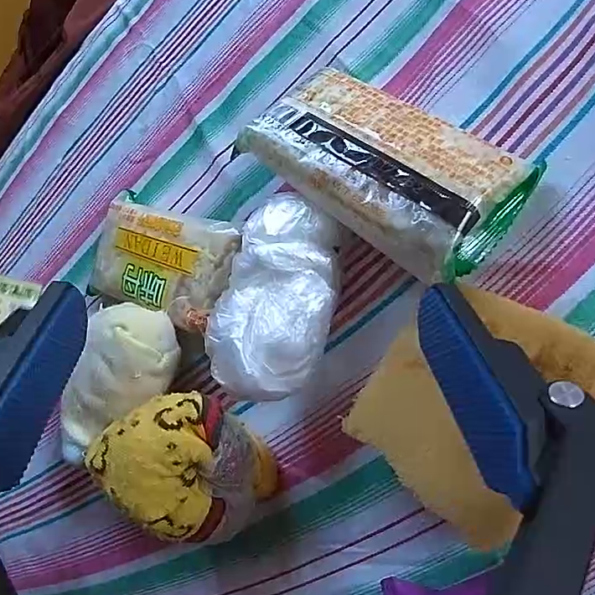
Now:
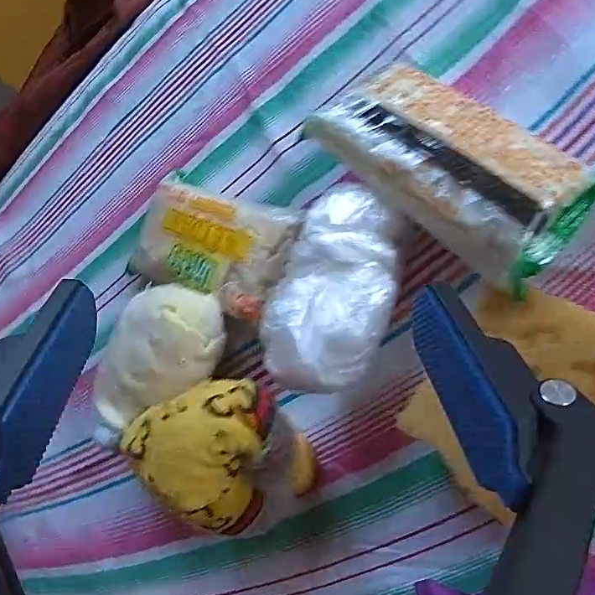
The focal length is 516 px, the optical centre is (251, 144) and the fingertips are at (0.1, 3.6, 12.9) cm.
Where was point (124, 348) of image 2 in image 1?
[84, 368]
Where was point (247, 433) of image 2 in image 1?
[197, 444]
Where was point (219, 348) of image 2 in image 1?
[173, 362]
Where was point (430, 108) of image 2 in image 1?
[360, 112]
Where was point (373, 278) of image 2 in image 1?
[309, 286]
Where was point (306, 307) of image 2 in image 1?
[246, 318]
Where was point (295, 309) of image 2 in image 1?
[236, 321]
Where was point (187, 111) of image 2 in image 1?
[134, 131]
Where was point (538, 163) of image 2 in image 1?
[469, 160]
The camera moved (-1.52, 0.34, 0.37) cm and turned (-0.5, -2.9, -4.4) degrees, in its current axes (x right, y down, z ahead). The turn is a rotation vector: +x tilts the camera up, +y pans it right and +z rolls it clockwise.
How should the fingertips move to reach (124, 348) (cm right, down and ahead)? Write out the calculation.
In image 1: (84, 368)
Lens distortion: too large to triangulate
Depth by eye ~ 18.4 cm
Right of the camera ~ -4.9 cm
Down from the camera ~ 7.9 cm
Offset = (right, down, depth) - fingertips = (-4.9, 7.9, 18.4) - (0.1, 3.6, 12.9) = (-5.0, 4.3, 5.5) cm
Would the fingertips close on that exact spot? no
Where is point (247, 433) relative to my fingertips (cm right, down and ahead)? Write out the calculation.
In image 1: (197, 444)
Lens distortion: too large to triangulate
Depth by eye ~ 13.5 cm
Right of the camera ~ -0.1 cm
Down from the camera ~ 8.5 cm
Offset = (right, down, depth) - fingertips = (-0.1, 8.5, 13.5) - (0.1, 3.6, 12.9) = (-0.2, 4.9, 0.6) cm
Would the fingertips close on that exact spot? no
